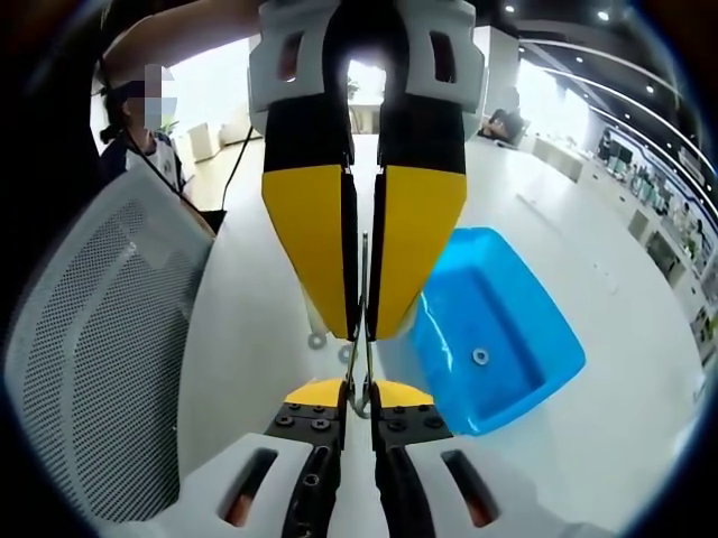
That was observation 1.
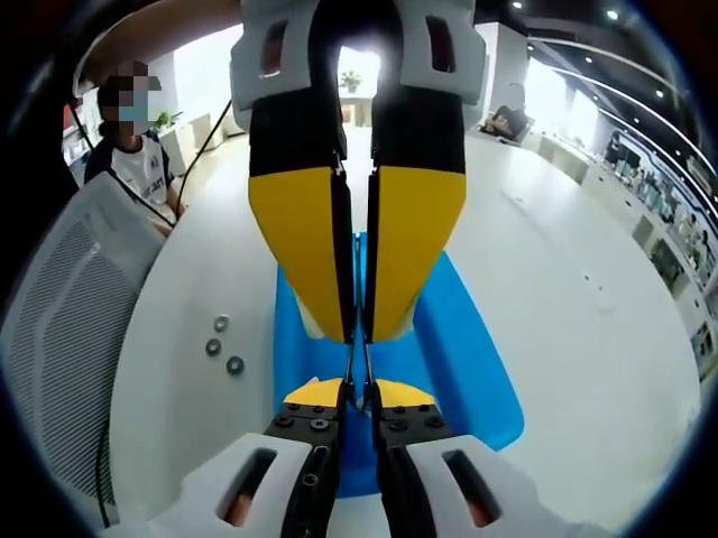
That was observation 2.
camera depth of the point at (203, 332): 170 mm
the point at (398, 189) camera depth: 50 mm
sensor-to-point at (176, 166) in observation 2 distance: 2153 mm
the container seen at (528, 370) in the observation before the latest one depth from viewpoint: 159 mm
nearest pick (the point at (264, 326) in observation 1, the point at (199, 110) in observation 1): the point at (264, 326) in observation 1
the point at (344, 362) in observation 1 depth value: 175 mm
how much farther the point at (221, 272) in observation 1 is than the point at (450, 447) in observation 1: 186 mm
